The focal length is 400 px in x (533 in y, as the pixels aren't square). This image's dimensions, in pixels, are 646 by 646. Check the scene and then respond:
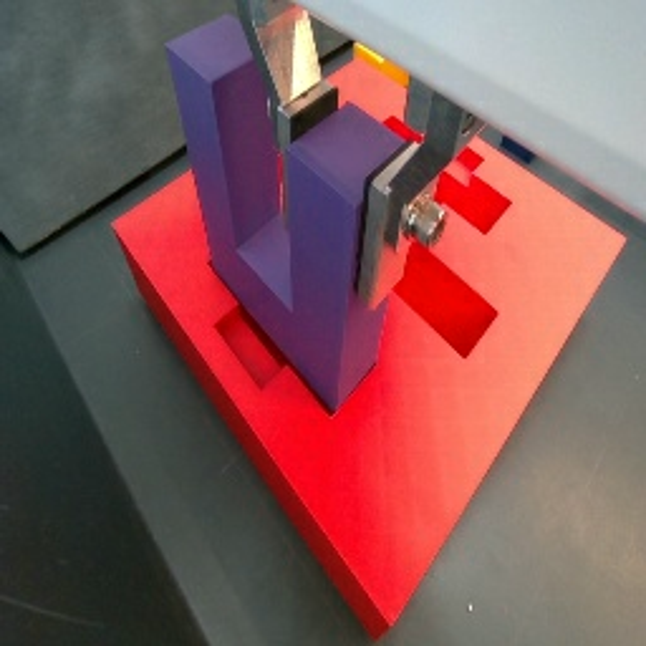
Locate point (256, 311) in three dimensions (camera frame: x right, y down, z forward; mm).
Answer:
(-31, -6, 205)

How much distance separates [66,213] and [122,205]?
0.042 m

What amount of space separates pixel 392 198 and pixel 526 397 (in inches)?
5.02

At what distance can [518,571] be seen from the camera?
206 millimetres

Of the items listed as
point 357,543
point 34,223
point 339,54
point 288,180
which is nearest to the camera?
point 288,180

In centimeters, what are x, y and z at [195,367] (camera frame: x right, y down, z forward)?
(-7.2, 1.9, 23.7)

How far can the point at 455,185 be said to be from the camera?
0.944ft

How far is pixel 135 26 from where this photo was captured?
336 millimetres

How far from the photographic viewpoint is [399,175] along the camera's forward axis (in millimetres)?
113

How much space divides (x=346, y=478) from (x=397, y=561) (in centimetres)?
3.2

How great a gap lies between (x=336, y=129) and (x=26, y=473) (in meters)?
0.162

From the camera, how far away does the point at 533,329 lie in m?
0.211

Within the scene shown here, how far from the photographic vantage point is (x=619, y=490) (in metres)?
0.225

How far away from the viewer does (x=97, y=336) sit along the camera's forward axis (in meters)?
0.274

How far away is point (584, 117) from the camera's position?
5.9 cm

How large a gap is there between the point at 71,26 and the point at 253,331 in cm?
24.4

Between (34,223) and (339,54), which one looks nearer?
(34,223)

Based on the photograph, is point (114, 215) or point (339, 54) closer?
point (114, 215)

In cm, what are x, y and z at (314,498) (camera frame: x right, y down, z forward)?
(-0.1, 5.6, 17.1)

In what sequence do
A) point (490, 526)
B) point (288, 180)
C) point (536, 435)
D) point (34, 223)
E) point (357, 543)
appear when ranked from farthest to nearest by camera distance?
point (34, 223), point (536, 435), point (490, 526), point (357, 543), point (288, 180)

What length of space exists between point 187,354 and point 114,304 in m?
0.087

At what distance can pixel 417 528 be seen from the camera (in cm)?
16.5

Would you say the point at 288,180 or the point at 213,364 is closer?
the point at 288,180
